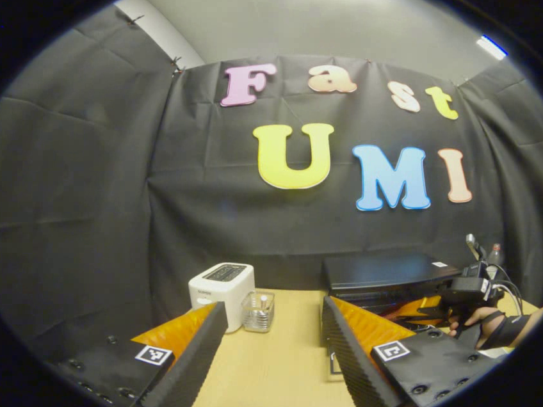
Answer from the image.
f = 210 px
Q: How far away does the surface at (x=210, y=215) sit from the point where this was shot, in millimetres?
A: Roughly 846mm.
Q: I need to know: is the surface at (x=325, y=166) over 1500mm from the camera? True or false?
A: False.
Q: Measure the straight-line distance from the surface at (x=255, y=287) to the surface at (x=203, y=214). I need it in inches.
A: Roughly 16.7in.
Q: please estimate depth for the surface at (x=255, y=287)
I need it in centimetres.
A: Roughly 80.9cm.
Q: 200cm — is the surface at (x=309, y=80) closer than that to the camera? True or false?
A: True.
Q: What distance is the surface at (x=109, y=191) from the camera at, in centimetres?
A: Roughly 61.3cm.
